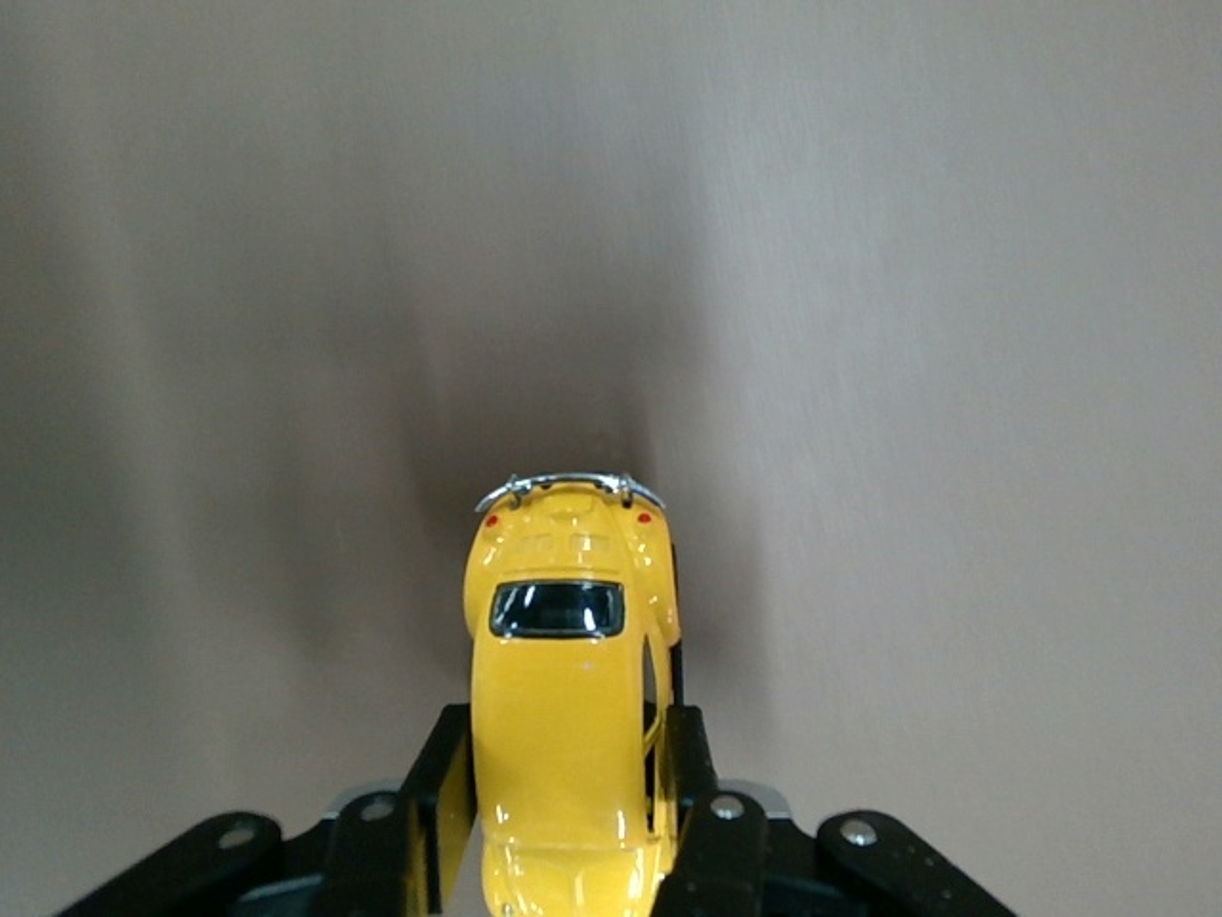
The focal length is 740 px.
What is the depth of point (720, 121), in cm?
16.3
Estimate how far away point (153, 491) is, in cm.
18.2
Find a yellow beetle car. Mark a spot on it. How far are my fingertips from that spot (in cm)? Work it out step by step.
Where the fingertips would meet: pixel (570, 746), depth ≈ 16.4 cm
Yellow beetle car: pixel (569, 602), depth ≈ 14.3 cm
Forward = object depth - fingertip depth = 14.3 - 16.4 = -2.1 cm
Right of the fingertips ≈ 0.1 cm
Down from the fingertips ≈ -3.6 cm
Straight-line distance = √(forward² + right² + down²) = √((-2.1)² + 0.1² + (-3.6)²) = 4.2 cm
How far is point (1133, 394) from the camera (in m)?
0.17
